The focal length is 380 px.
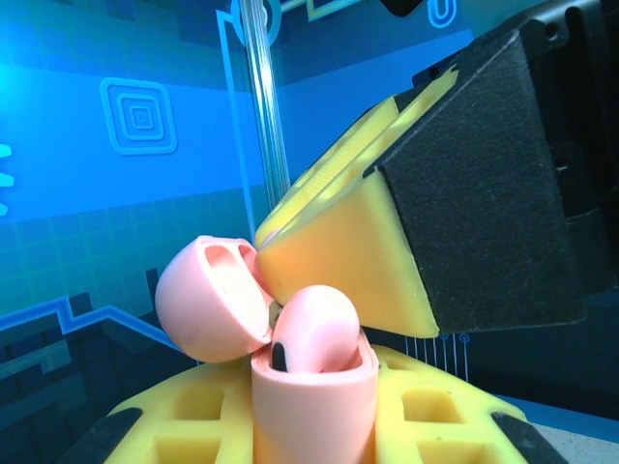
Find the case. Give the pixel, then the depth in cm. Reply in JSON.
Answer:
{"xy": [314, 407], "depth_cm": 5.3}

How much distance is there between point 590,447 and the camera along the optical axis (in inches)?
19.78

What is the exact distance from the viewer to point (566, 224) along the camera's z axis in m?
0.071

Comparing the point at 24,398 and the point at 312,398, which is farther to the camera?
the point at 24,398

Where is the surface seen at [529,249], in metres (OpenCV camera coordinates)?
(0.042, 0.004, 0.071)

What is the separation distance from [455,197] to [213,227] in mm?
667

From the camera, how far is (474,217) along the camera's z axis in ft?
0.226

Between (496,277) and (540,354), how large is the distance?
2.134 ft

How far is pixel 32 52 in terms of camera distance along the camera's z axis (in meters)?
0.479

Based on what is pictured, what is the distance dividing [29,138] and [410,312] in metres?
0.567

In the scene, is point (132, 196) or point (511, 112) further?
point (132, 196)

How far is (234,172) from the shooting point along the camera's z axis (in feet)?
2.450

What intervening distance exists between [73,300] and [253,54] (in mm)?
564

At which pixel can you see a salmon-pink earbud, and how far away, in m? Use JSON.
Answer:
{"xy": [314, 330], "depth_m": 0.061}

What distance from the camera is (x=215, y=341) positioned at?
0.064m

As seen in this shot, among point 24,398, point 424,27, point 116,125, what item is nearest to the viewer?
point 24,398

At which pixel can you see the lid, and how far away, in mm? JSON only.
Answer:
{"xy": [208, 301], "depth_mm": 61}

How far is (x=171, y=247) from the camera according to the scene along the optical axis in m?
0.633

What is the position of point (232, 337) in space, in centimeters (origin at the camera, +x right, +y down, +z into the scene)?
(-1.3, 1.8, 6.3)

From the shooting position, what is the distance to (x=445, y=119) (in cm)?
6.5
